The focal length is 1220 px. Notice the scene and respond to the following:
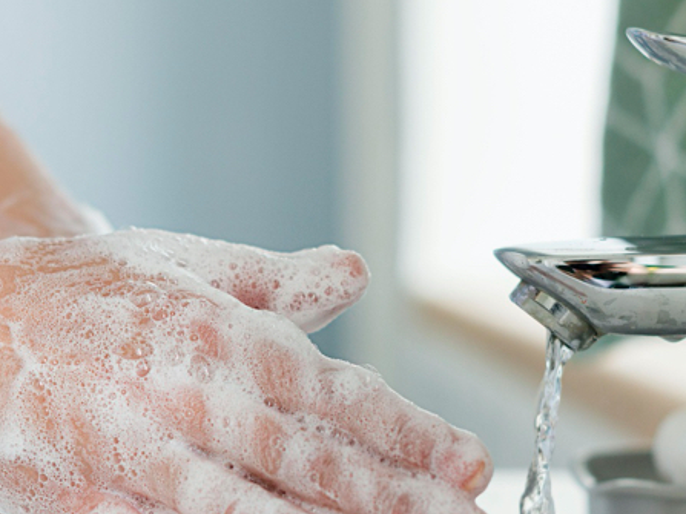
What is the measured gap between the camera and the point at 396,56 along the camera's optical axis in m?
1.83

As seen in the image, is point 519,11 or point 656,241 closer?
point 656,241

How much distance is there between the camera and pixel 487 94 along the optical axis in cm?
154

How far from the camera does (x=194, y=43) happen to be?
6.44 ft

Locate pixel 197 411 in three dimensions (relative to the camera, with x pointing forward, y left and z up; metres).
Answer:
(0.34, 0.04, -0.04)

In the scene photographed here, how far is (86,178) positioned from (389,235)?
48 cm

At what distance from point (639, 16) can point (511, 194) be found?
77 centimetres

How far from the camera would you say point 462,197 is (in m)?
1.64

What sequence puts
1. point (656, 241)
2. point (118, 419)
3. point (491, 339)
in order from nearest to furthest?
point (118, 419) < point (656, 241) < point (491, 339)

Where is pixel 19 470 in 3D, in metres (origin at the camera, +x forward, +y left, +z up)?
(0.35, 0.10, -0.06)

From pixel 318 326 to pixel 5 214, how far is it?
23cm

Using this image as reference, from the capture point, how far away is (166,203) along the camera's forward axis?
197cm

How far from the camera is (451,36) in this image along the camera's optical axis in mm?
1645

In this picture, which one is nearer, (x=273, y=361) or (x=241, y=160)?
(x=273, y=361)

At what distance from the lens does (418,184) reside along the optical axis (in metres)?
1.76

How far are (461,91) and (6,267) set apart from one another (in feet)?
4.29

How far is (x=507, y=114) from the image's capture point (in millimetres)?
1492

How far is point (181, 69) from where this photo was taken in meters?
1.96

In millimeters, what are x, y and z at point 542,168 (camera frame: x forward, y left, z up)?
(1424, -229, 101)

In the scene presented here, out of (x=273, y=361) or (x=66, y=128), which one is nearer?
(x=273, y=361)

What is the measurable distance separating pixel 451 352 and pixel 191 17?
29.6 inches

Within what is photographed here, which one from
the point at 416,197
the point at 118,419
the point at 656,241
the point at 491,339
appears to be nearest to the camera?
the point at 118,419

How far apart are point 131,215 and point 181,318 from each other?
162 centimetres
